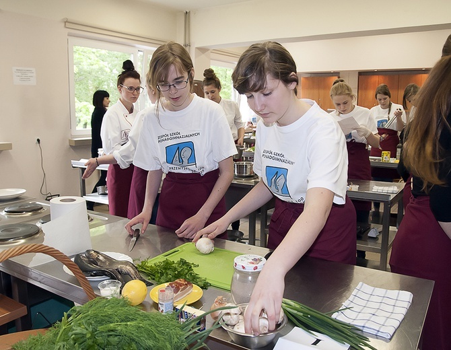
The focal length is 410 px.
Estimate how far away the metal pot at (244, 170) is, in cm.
349.6
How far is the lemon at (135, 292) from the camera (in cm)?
108.4
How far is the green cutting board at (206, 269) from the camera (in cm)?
142.2
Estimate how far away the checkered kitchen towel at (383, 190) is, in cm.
299.8
